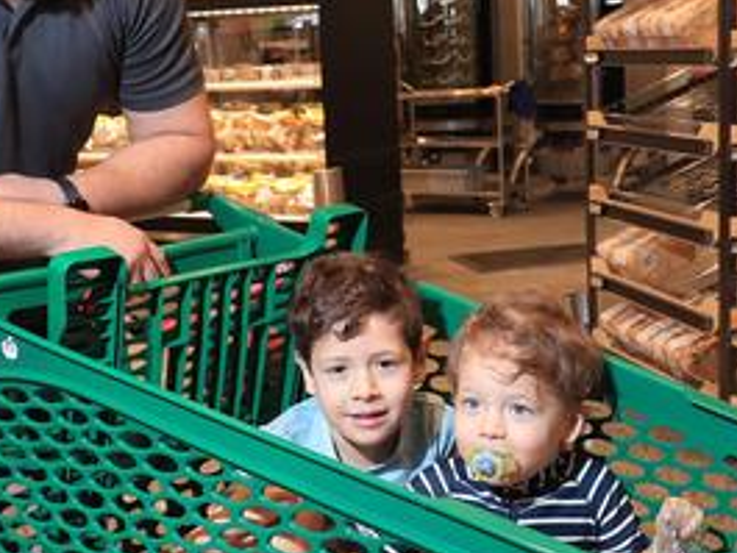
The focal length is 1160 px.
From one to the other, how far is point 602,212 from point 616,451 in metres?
2.86

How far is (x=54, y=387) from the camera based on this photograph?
1.04 m

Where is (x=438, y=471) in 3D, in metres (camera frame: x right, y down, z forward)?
(0.08, 0.22, 1.36)

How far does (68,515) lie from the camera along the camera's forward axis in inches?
58.4

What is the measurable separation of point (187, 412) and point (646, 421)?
1.71ft

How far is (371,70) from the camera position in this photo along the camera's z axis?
542cm

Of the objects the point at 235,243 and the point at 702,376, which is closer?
the point at 235,243

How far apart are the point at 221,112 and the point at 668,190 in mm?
2675

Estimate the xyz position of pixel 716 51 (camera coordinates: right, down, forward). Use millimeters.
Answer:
(1045, -677, 3441)

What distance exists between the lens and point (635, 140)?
384 cm

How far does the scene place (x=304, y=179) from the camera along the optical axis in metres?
5.79

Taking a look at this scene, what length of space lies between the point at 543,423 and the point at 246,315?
392 mm

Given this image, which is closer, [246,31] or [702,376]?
[702,376]

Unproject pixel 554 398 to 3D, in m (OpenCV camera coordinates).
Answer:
(0.20, 0.13, 1.24)

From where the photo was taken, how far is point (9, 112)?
164 centimetres

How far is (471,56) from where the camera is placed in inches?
350

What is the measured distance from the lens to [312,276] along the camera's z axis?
4.45 feet

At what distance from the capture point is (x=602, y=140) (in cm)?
402

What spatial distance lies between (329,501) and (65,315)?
498 millimetres

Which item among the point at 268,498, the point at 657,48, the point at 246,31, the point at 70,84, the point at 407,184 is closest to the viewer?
the point at 268,498

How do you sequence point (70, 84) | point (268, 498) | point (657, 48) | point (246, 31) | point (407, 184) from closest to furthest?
point (268, 498), point (70, 84), point (657, 48), point (246, 31), point (407, 184)

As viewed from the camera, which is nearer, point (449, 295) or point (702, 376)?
point (449, 295)

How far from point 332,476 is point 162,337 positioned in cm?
55
